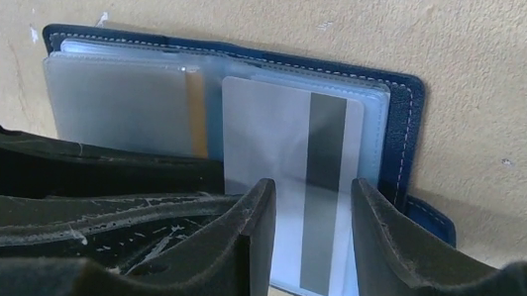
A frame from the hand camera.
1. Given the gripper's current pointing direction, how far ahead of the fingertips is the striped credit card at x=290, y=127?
2.0 centimetres
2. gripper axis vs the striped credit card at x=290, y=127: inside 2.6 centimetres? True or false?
true
